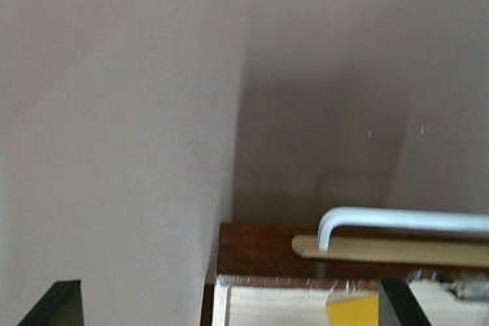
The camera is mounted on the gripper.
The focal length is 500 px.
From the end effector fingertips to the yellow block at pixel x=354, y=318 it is 294 millimetres.
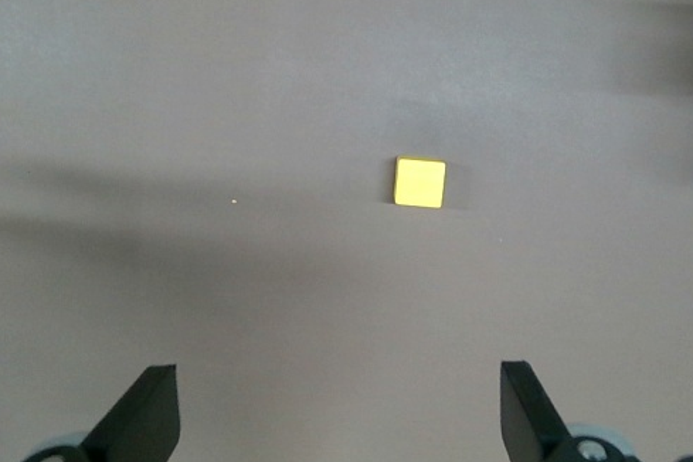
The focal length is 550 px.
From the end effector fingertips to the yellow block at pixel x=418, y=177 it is 429 millimetres.
